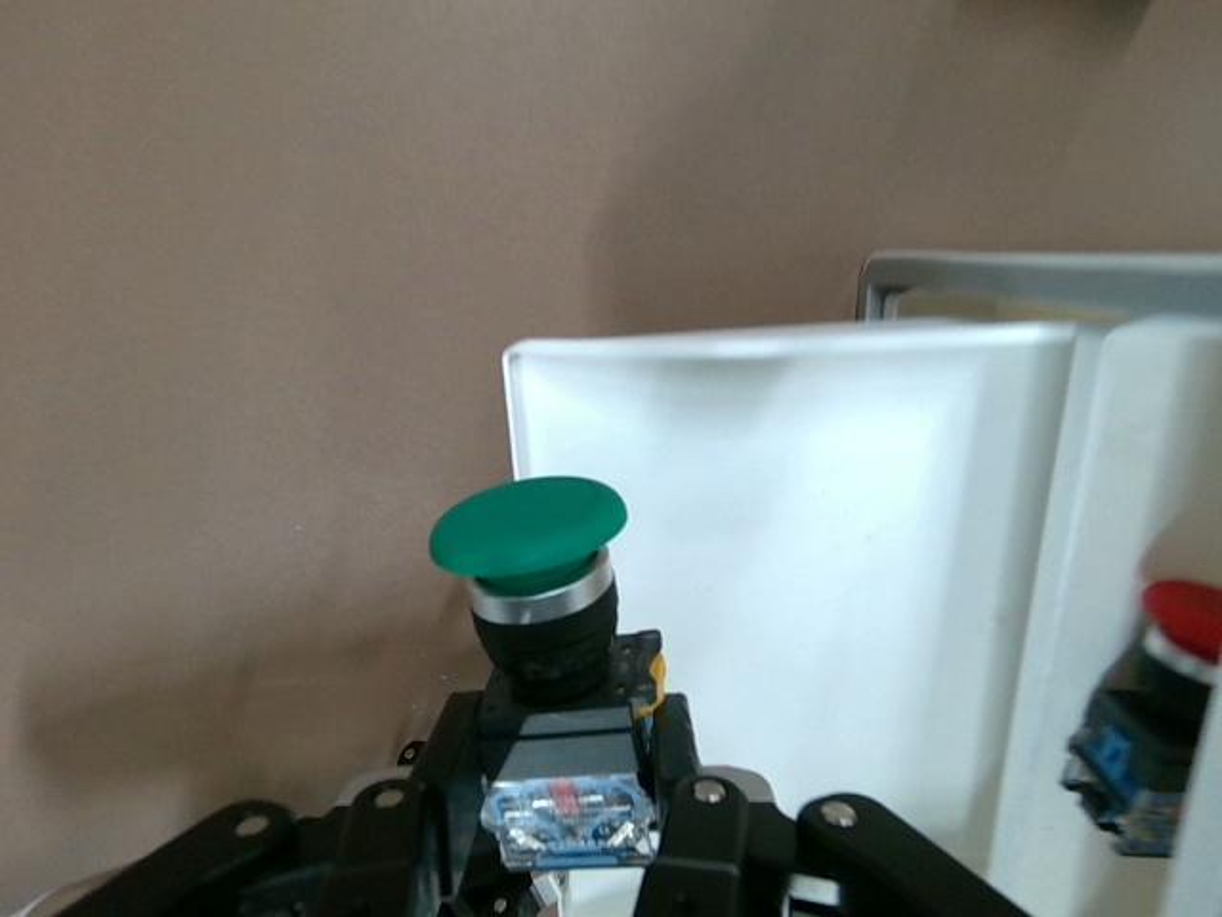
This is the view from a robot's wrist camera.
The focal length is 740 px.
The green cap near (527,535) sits 14.1 cm from the camera.
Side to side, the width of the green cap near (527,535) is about 3.8 cm.
